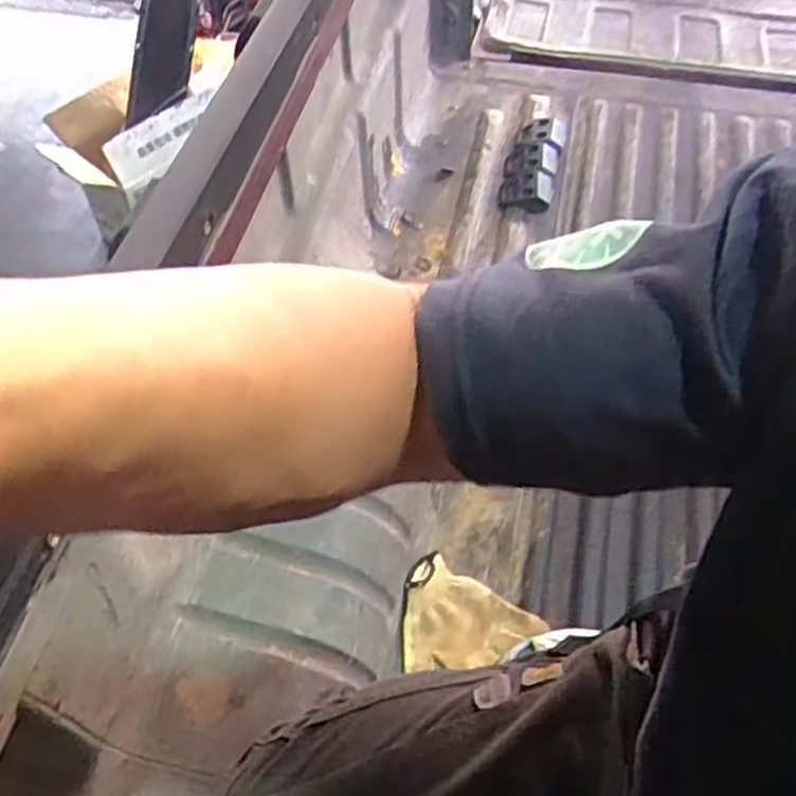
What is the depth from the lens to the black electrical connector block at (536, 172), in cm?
152.7
